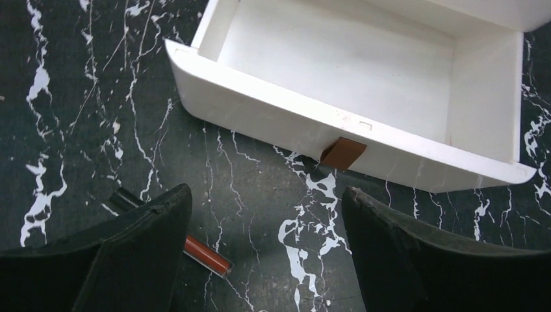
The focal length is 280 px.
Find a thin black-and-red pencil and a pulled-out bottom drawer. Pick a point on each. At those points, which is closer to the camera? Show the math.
Thin black-and-red pencil: at (207, 255), depth ≈ 21.0 cm
Pulled-out bottom drawer: at (338, 72), depth ≈ 26.5 cm
Depths: 21.0 < 26.5
Answer: thin black-and-red pencil
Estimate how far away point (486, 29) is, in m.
0.26
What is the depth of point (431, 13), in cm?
27.7
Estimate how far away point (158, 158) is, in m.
0.23
